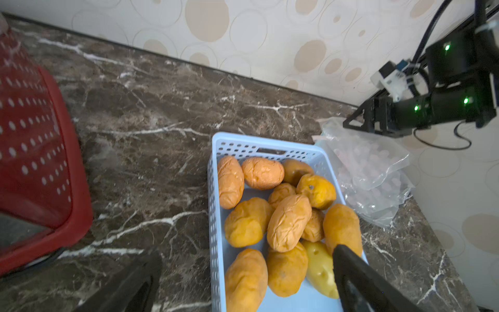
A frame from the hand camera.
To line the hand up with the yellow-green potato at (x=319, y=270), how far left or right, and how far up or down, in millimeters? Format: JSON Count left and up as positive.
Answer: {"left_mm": -122, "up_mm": -206}
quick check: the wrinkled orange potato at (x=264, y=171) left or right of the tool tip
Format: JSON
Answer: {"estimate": "right"}
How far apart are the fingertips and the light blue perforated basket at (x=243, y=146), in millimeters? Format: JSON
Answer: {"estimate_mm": 231}
